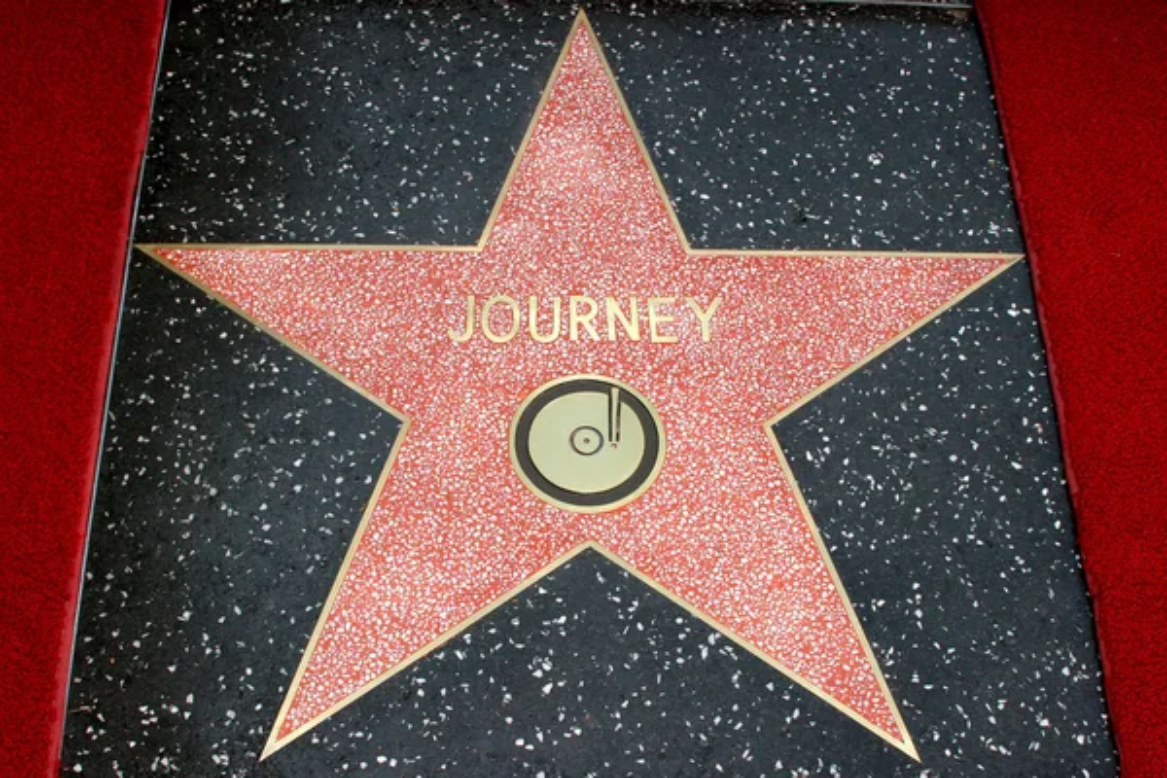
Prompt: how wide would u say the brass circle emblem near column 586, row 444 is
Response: Approximately 15 centimetres.

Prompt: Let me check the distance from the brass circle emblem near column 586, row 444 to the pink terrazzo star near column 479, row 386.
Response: ~12 centimetres

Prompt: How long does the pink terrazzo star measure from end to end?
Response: I make the pink terrazzo star about 85 centimetres.

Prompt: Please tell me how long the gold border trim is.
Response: My estimate is 87 centimetres.

